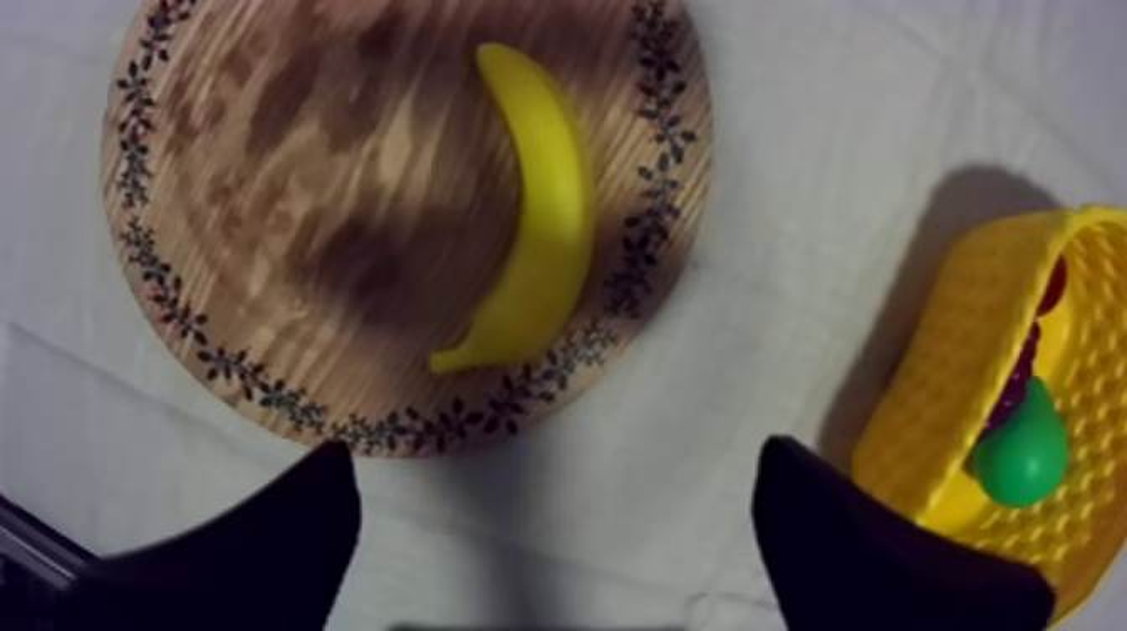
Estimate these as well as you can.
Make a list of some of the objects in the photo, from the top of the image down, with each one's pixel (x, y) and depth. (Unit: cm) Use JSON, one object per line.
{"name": "round wooden board", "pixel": [307, 200], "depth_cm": 28.4}
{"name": "yellow banana", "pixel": [540, 284], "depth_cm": 26.5}
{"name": "red toy fruit", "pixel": [1057, 284], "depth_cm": 28.5}
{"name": "yellow plastic basket", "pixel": [911, 455], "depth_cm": 25.9}
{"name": "green toy pear", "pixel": [1022, 462], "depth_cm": 29.5}

